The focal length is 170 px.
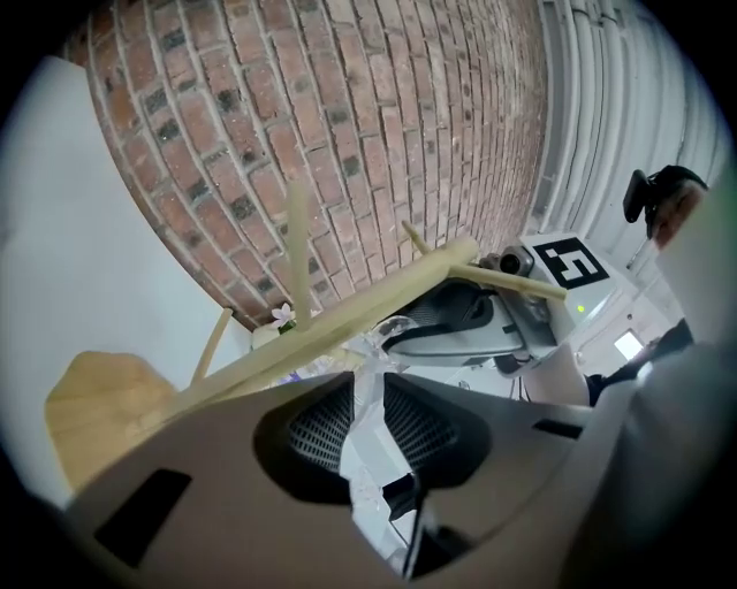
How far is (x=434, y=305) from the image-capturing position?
0.515 ft

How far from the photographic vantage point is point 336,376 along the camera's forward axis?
93 mm

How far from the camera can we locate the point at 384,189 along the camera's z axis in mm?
395

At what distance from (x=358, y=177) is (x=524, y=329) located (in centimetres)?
39.7

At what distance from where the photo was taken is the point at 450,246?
0.104m

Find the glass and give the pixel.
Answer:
(390, 333)

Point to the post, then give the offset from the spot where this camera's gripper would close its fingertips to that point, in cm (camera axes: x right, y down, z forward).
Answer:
[347, 316], offset (-2.0, -3.8, -1.3)

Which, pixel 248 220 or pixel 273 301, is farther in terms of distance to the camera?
pixel 273 301

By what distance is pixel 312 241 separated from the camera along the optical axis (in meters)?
0.385

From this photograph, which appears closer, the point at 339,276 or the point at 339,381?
the point at 339,381

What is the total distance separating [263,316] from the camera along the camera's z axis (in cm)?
42.8

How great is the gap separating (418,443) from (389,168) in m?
0.476

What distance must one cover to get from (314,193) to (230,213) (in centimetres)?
16.9

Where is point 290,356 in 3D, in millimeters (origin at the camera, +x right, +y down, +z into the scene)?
(-44, 38, 91)

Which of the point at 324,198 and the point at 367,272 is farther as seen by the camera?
the point at 367,272

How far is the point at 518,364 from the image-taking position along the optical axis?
11.9 cm

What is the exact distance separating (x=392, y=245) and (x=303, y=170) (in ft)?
1.058

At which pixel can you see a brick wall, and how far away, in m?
(347, 139), 0.284 m

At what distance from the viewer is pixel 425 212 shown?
0.508 m

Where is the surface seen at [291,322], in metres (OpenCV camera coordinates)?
(-0.179, 0.077, 0.381)
